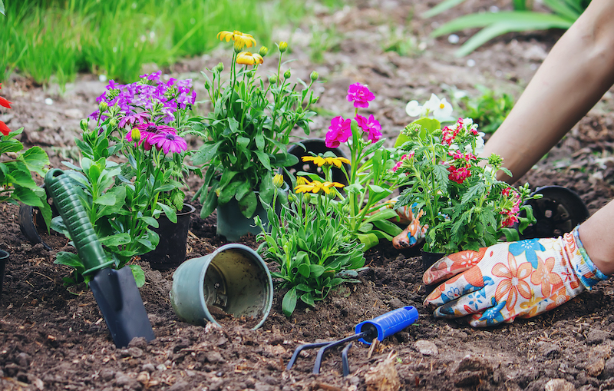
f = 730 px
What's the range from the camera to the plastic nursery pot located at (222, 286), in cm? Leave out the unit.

88.6

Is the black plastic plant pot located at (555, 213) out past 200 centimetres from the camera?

Nope

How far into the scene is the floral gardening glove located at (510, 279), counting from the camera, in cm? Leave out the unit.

85.8

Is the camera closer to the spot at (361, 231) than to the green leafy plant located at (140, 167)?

Nope

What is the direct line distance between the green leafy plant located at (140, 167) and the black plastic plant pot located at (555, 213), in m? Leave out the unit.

0.571

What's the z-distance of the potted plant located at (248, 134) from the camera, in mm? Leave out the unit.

943

